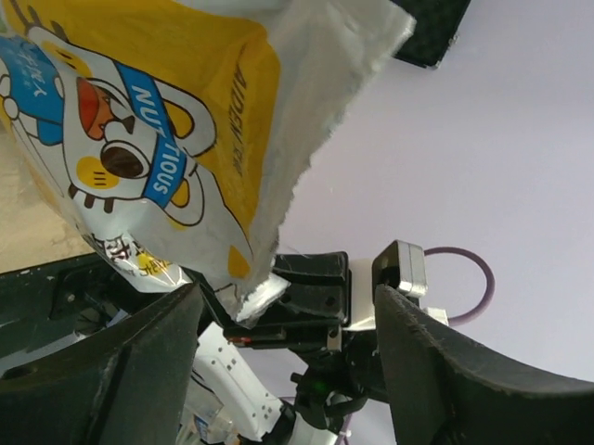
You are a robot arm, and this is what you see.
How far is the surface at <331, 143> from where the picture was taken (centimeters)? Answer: Somewhere near 74.3 cm.
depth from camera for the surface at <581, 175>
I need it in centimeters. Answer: The surface at <581, 175> sits about 62.9 cm away.
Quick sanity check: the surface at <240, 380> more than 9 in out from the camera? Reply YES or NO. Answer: YES
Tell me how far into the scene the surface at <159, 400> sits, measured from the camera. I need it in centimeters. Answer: 10.4 cm or so.
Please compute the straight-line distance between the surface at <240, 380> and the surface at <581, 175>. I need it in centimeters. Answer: Close to 62.1 cm.
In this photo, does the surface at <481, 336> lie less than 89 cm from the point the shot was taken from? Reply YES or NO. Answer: YES
